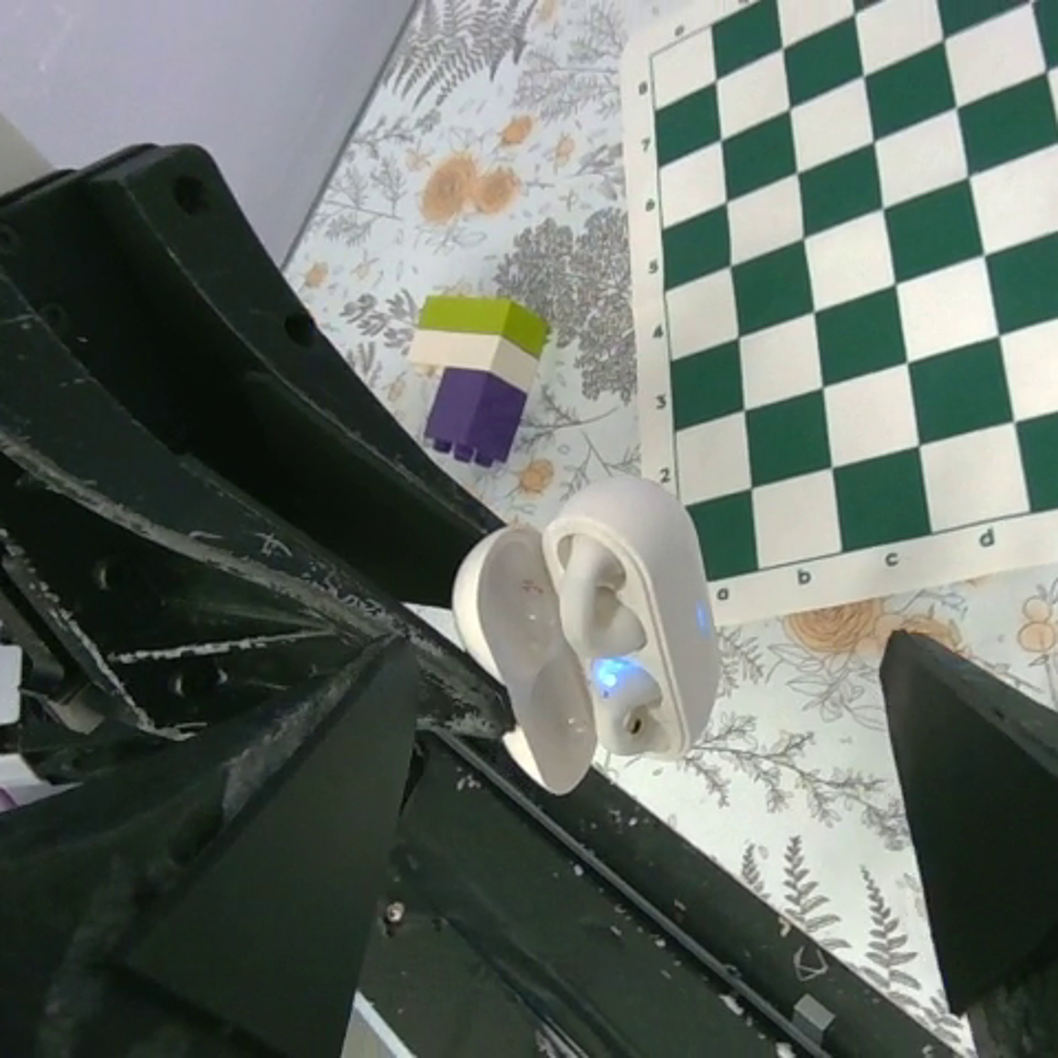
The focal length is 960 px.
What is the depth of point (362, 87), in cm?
66.7
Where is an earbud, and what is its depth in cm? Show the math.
Position in the image: (600, 622)
Endpoints: (572, 539), (613, 656)
Size in the image = √((613 − 572)² + (656 − 539)²) = 124 px
Actual size ≈ 2.4 cm
Depth = focal length × actual size / size in the image = 960 × 2.4 / 124 = 18.6 cm
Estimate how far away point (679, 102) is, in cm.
49.3
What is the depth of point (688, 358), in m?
0.451
